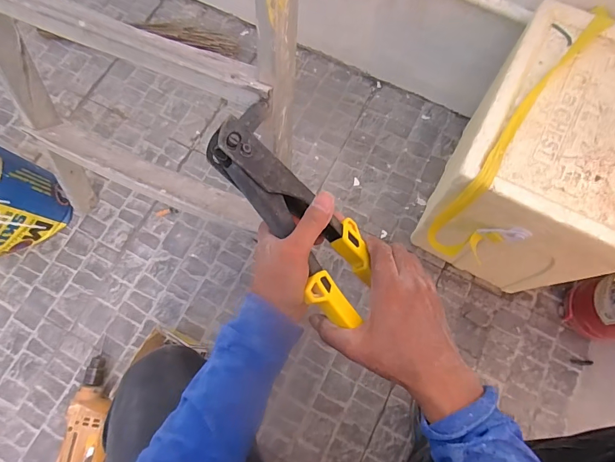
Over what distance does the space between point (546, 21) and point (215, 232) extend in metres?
0.67

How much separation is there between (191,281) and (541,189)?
62.9cm

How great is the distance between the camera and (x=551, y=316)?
2.417ft

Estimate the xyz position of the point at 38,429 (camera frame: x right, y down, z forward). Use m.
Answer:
(-0.500, 0.370, 0.712)

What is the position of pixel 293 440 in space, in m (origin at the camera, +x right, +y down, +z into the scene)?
(-0.026, 0.374, 0.684)

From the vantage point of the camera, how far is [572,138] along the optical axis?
0.48 metres

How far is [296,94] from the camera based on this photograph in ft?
3.01

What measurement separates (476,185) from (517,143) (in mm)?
82

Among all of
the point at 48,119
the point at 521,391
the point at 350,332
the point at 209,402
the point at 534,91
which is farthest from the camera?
the point at 521,391

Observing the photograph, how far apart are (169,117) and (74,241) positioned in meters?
0.35

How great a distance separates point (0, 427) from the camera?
71.7 centimetres

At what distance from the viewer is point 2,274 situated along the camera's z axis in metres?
0.80

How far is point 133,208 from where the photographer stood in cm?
83.3

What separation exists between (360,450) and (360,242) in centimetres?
49.0

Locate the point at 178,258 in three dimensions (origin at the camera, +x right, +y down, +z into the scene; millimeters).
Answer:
(-270, 58, 799)

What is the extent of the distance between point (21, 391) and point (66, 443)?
0.18m

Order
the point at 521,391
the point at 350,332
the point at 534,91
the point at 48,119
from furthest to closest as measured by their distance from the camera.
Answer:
the point at 521,391 → the point at 48,119 → the point at 534,91 → the point at 350,332

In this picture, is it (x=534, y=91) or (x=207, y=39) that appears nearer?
(x=534, y=91)

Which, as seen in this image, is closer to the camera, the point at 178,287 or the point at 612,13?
the point at 612,13

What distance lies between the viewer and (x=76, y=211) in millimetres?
828

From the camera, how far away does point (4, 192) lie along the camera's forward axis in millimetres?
665

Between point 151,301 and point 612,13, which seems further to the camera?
point 151,301

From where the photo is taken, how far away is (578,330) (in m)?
0.72
